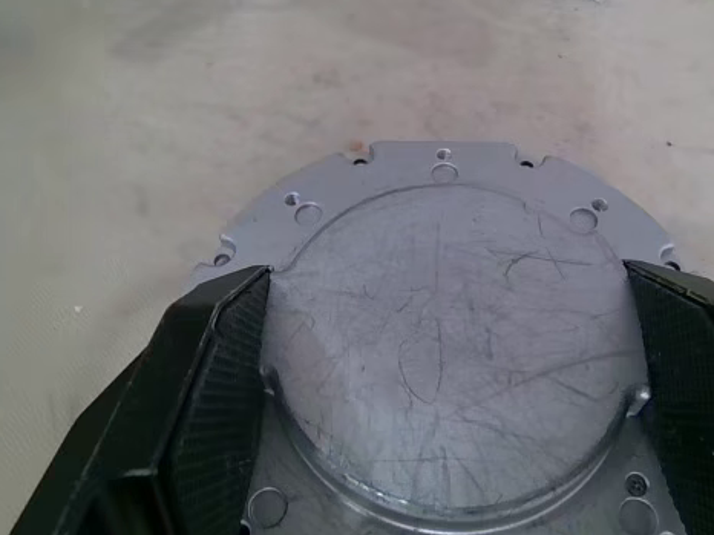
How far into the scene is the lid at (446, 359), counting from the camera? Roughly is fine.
Close to 9 centimetres.
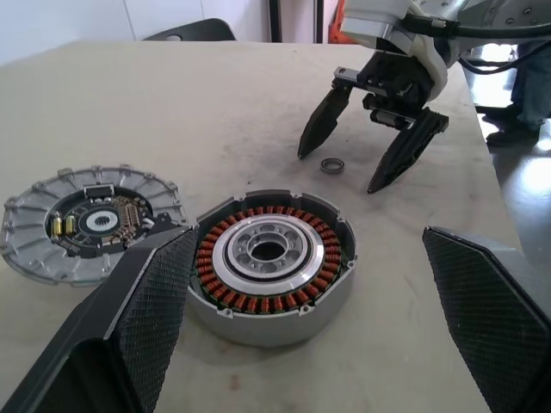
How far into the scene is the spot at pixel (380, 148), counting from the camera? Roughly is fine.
Close to 31 centimetres.
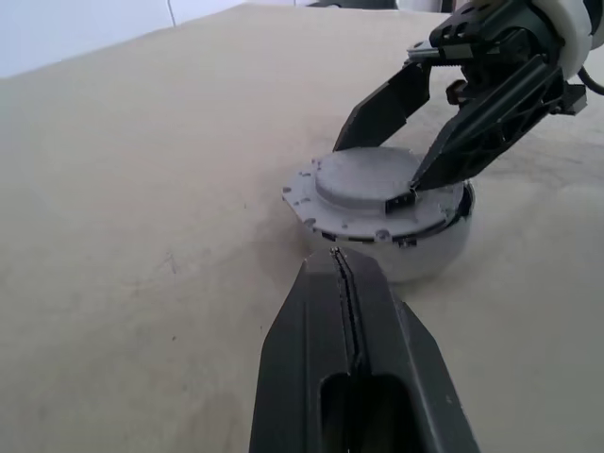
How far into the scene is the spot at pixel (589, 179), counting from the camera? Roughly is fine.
Close to 24 centimetres.
